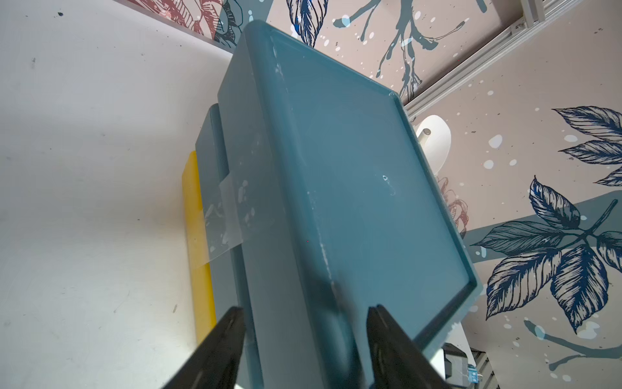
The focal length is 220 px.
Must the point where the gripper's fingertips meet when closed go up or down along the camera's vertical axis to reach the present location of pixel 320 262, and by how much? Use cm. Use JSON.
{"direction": "up", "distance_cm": 2.0}

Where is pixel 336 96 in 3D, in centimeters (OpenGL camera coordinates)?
(2.3, 6.9, -17.2)

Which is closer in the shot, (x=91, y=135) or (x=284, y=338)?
(x=284, y=338)

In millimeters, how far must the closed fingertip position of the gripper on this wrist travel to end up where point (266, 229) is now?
46

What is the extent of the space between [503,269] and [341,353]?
2.443 feet

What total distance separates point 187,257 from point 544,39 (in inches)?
35.80

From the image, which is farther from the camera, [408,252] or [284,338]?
[408,252]

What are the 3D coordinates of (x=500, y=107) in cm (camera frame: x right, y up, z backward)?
(54.5, 21.7, -61.2)

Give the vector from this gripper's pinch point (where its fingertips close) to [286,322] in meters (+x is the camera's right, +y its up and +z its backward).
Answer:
(-0.010, -0.010, -0.011)

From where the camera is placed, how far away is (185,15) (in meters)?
0.41

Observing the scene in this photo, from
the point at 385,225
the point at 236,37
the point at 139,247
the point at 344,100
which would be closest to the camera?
the point at 385,225

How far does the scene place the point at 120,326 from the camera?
0.687 feet

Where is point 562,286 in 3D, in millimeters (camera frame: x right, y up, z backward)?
(603, -213, -512)

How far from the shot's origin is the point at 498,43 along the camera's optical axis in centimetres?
60.8

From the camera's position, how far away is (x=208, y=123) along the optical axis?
193 mm

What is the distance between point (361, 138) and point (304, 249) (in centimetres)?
10.6

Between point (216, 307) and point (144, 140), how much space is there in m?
0.23

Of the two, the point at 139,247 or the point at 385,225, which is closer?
the point at 385,225

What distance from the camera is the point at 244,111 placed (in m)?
0.14

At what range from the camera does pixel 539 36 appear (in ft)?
1.82

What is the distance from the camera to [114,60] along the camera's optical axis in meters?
0.30

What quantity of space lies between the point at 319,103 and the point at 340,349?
135 millimetres

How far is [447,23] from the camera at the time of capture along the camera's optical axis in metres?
0.57

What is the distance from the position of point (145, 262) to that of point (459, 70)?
0.89 m

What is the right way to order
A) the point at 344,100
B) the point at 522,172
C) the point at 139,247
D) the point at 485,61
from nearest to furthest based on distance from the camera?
1. the point at 344,100
2. the point at 139,247
3. the point at 522,172
4. the point at 485,61

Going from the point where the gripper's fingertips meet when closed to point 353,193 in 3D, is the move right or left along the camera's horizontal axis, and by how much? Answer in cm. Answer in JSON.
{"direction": "right", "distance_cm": 2.9}

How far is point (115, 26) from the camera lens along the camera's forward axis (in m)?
0.32
